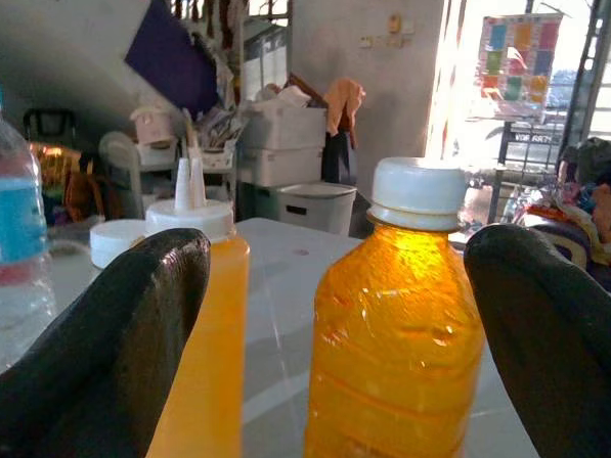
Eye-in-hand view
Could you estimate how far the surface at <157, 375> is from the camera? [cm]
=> 7.2
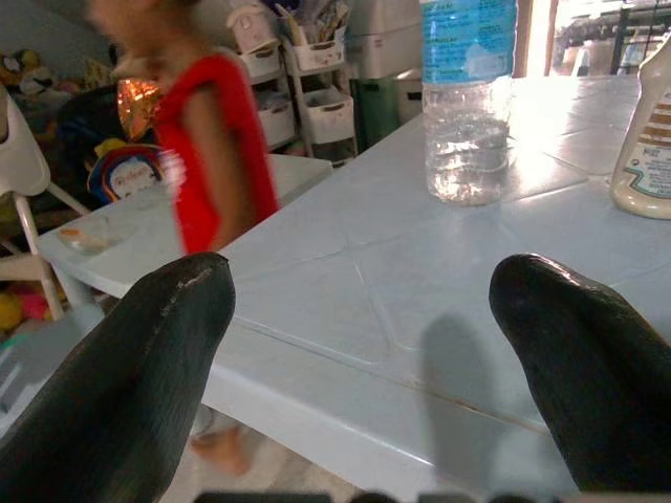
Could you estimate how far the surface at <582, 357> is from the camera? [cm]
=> 7.1
